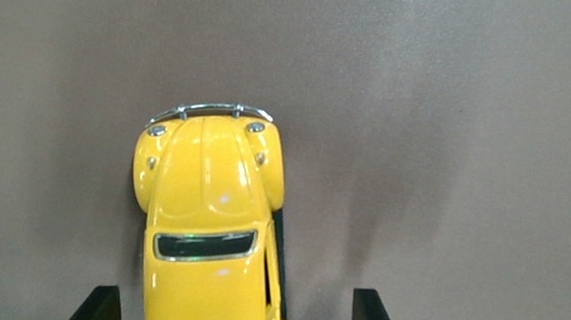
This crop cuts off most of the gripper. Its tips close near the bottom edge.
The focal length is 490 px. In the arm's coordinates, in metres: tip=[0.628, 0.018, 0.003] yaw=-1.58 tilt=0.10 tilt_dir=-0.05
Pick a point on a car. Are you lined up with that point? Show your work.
Car: pixel (209, 266)
Going straight down, the gripper lands at: (240, 306)
Error right in the image ~ -0.007 m
Error up in the image ~ 0.021 m
Image right, in the arm's axes = (cos(yaw), sin(yaw)) = (cos(-1.58), sin(-1.58)) = (-0.009, -1.000)
Image up, in the arm's axes = (-sin(yaw), cos(yaw)) = (1.000, -0.009)
Move = error right * image right + error up * image up = -0.007 * (-0.009, -1.000) + 0.021 * (1.000, -0.009) = (0.021, 0.007) m
New position = tip + move = (0.628, 0.018) + (0.021, 0.007) = (0.649, 0.025) m
Length of the move = sqrt(0.021**2 + 0.007**2) = 0.022 m
Lined up (within 0.02 m)? 0.022 >= 0.02, so no
